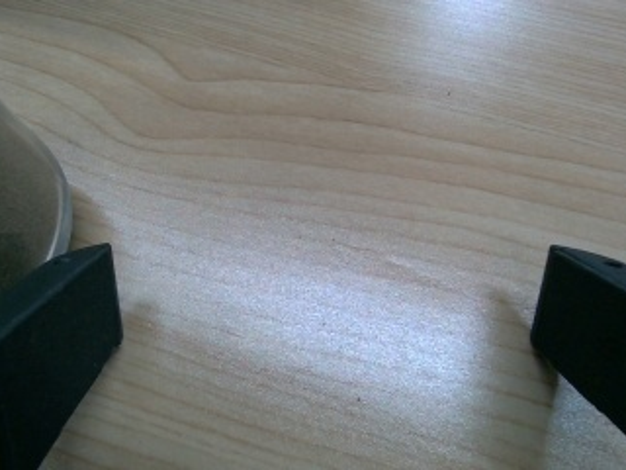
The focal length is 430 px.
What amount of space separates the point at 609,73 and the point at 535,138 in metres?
0.046

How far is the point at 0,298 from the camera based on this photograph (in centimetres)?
6.8

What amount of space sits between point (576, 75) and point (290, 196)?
0.389 feet

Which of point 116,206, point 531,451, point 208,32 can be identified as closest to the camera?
point 531,451

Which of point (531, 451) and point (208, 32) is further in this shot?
point (208, 32)

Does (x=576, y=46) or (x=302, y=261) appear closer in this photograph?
(x=302, y=261)

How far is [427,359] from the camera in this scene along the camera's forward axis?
0.114 meters

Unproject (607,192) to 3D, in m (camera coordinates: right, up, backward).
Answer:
(0.094, 0.013, -0.141)

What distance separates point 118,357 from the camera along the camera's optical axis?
0.110 m

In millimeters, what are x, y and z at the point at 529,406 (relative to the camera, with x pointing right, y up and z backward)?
(54, -43, -109)

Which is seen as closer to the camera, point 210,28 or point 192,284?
point 192,284

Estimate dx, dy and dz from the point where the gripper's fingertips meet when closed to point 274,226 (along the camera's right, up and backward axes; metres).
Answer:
(-0.014, 0.009, -0.018)

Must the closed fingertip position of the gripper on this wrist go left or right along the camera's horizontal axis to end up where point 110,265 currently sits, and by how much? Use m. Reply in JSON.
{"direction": "left", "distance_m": 0.045}

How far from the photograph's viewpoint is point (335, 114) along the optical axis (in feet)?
0.498

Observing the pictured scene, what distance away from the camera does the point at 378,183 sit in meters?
0.140

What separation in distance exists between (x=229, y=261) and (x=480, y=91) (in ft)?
0.362

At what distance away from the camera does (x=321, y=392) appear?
0.109m

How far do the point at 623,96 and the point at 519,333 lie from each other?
0.104 m

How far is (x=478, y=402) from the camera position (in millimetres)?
109

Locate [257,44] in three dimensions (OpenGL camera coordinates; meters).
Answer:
(-0.022, 0.075, -0.166)

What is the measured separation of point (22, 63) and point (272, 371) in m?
0.154

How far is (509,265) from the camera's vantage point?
0.128 m

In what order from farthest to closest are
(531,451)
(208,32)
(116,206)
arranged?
(208,32)
(116,206)
(531,451)

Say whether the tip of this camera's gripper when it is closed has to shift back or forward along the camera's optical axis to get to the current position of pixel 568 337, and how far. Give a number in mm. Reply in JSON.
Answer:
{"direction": "back", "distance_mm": 29}

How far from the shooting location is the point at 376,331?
11.7 centimetres

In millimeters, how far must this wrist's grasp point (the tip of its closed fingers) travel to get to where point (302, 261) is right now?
14

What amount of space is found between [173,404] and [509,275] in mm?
99
